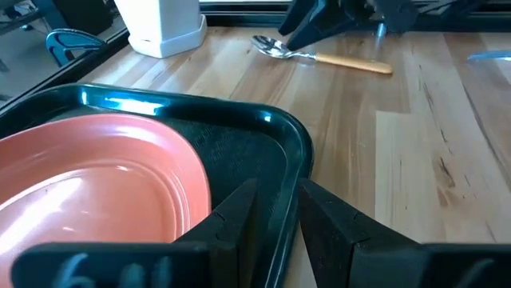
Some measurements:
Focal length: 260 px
[request] Left of the end effector or right of it, where's the orange-red plate near 104,180?
A) right
B) left
[reply] B
[request] How much do the fingers need to go left or right to get in line with the wooden handle near 378,67?
A) right: 138 millimeters
B) left: 138 millimeters
[reply] A
[request] I need the approach-axis distance from the fingertips to the spoon near 270,46.
A) 511 millimeters
B) 294 millimeters
[reply] B
